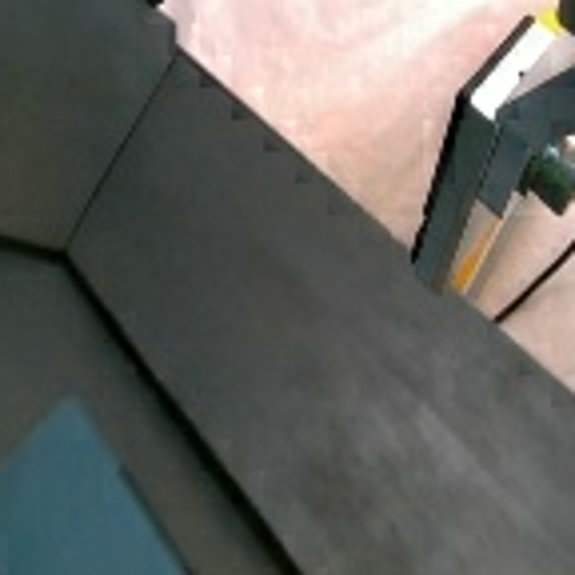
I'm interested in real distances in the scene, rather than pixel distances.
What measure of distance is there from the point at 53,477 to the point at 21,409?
0.182 metres

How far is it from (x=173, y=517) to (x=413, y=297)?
215mm

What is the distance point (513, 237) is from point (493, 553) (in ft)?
0.838

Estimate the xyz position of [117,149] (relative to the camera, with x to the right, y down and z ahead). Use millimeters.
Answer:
(-146, -89, 526)

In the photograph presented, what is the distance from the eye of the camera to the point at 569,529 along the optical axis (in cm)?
37.9

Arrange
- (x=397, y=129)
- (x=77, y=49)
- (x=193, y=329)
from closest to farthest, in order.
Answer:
(x=193, y=329) < (x=77, y=49) < (x=397, y=129)

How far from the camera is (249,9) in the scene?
0.691m

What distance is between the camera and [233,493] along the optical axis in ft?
1.254

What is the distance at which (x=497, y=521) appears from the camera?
1.242 ft

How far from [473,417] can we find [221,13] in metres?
0.462

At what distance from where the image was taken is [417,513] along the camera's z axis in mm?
377

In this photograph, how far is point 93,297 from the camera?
451 millimetres

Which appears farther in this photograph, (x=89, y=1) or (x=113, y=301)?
(x=89, y=1)

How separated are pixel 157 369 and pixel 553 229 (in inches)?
13.78

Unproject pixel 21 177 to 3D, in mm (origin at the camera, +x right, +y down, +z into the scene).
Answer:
(-191, -59, 436)

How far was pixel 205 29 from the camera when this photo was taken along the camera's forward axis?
70.9cm

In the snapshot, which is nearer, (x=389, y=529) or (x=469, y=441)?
(x=389, y=529)

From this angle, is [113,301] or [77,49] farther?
[77,49]

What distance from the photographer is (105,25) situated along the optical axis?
1.708 ft

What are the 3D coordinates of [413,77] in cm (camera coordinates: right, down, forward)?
(12.2, -15.3, 60.5)

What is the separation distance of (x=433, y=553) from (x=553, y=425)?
11.0cm

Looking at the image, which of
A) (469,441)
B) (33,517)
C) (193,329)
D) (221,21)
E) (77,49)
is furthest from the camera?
(221,21)

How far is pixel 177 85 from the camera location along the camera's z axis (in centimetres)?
57.3
